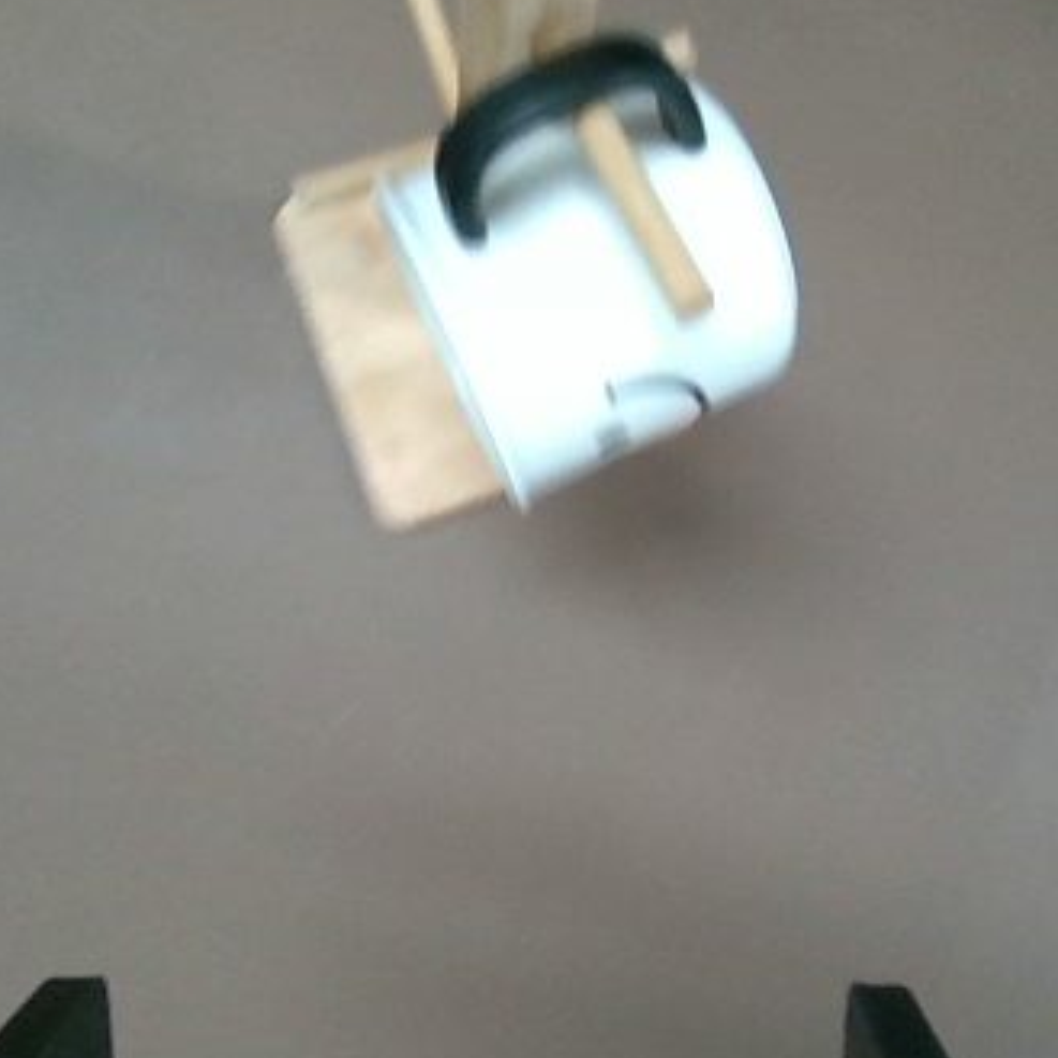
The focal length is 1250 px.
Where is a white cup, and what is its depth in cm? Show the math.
Location: (580, 371)
Endpoints: (444, 350), (774, 205)
Size in the image = √((774 - 444)² + (350 - 205)²) = 360 px
True size ≈ 8.8 cm
Depth = focal length · true size / size in the image = 1250 · 8.8 / 360 = 30.6 cm
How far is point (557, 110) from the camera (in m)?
0.27
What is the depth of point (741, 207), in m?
0.30
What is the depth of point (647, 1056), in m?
0.58
